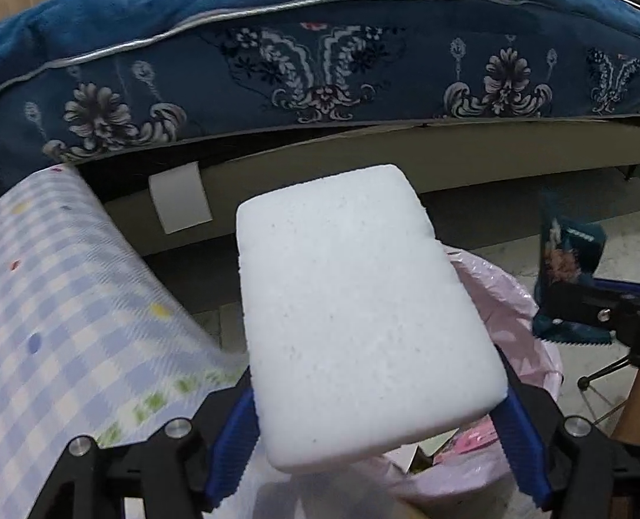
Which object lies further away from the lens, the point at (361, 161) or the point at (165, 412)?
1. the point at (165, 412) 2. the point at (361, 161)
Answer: 2
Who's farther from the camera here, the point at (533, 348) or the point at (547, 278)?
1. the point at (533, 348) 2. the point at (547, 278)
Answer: 1
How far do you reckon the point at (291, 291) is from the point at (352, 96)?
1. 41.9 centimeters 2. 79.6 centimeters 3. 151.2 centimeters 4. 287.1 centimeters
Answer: 1
